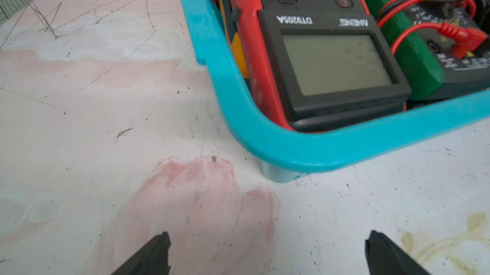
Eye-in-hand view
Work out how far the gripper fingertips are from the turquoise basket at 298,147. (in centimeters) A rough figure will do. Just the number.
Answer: 5
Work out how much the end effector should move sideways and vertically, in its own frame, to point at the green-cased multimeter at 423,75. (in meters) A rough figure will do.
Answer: 0.09 right / 0.06 up
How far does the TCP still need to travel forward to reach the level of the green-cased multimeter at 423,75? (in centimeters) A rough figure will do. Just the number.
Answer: 6
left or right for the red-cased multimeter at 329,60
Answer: right
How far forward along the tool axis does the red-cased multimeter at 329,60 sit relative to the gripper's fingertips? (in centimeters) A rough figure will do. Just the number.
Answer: 5
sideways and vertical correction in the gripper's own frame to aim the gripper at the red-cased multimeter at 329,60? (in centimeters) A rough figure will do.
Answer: 3 right / 7 up
